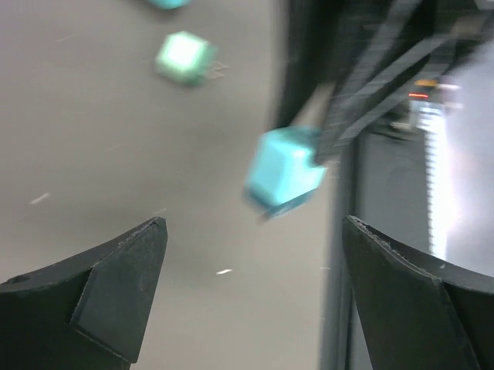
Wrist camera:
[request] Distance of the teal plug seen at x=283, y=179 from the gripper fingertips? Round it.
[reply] 3 cm
